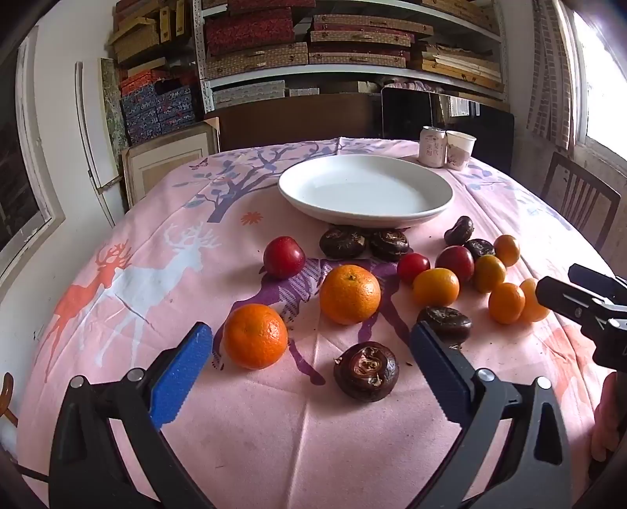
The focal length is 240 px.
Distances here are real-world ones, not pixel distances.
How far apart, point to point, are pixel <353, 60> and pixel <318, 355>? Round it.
135 cm
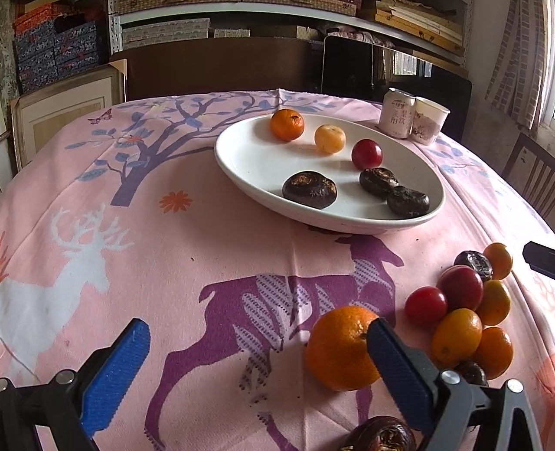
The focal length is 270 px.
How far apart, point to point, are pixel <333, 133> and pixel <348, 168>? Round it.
5 cm
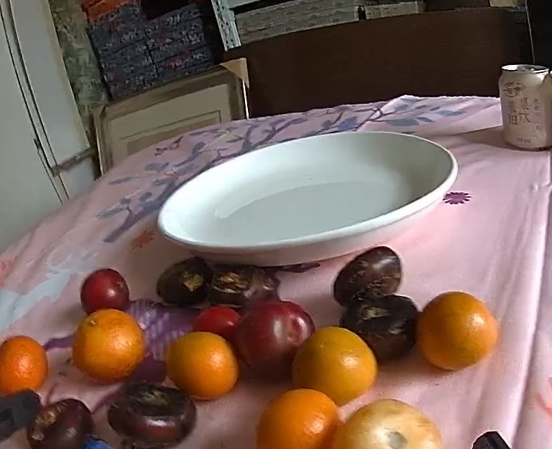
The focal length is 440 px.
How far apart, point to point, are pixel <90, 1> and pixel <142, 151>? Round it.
117 cm
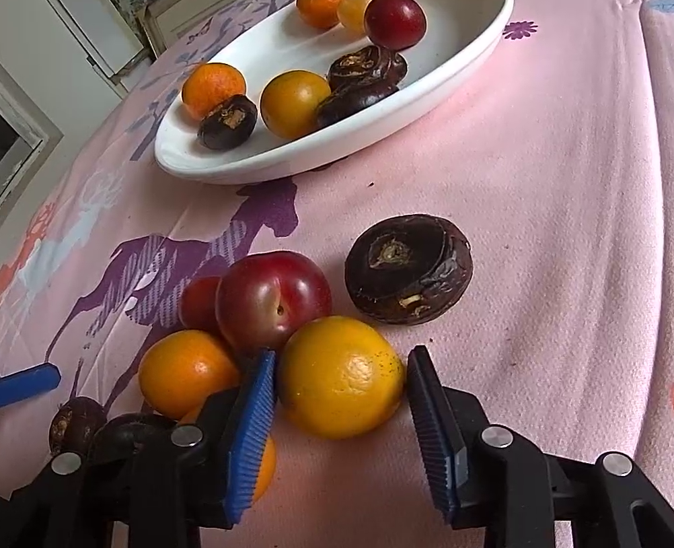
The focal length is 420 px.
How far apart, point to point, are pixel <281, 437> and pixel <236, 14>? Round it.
61 cm
